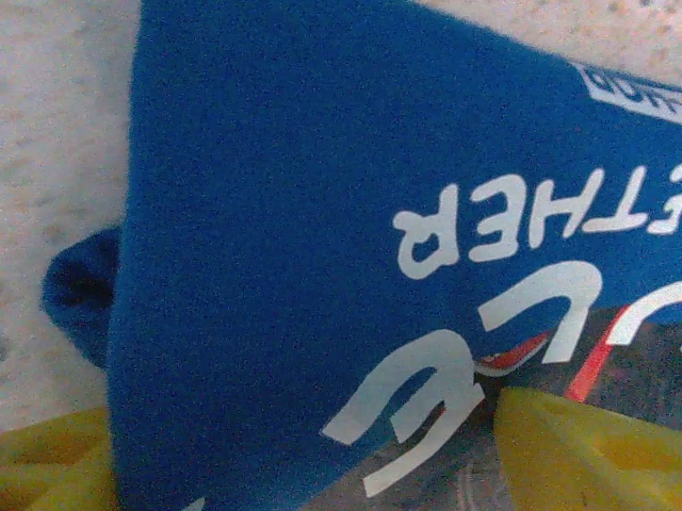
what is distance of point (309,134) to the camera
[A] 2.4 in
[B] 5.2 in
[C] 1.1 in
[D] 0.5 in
[A]
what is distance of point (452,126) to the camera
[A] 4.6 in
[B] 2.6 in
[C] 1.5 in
[B]
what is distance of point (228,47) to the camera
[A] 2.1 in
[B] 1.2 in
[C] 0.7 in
[A]
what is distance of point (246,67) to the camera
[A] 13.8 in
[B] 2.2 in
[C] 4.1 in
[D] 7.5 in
[B]
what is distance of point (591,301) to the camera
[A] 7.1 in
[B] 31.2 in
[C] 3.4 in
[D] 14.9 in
[C]
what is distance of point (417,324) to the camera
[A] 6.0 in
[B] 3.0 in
[B]
